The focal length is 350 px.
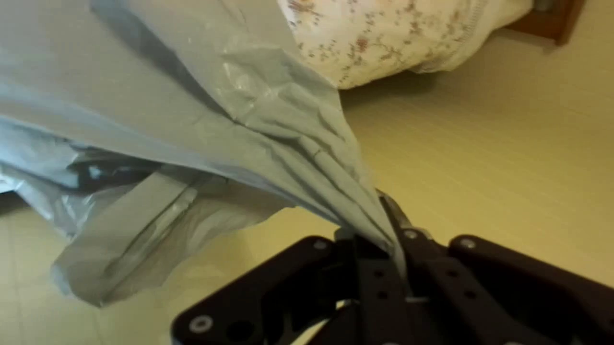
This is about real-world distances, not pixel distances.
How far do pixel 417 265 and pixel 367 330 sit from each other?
0.039 meters

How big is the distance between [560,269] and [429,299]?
0.145 ft

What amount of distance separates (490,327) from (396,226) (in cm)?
6.1

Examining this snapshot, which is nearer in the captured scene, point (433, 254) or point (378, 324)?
point (378, 324)

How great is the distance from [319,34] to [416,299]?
65.4cm

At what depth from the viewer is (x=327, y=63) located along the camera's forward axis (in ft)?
2.385

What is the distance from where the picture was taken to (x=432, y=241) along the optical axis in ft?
0.408

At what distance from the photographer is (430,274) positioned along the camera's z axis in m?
0.099

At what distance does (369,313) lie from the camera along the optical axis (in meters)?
0.081

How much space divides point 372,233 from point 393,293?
3.6cm

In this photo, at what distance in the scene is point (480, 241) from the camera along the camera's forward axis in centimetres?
12.0

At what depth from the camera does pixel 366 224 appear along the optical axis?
0.126m

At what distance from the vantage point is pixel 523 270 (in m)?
0.105

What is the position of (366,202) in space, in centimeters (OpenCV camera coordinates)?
(2.1, 1.0, 12.9)

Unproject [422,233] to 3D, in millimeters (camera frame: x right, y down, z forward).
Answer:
(41, 22, 129)

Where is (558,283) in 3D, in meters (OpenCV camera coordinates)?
(0.070, 0.031, 0.100)

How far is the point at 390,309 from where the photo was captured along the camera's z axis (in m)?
0.084

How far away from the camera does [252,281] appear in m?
0.101
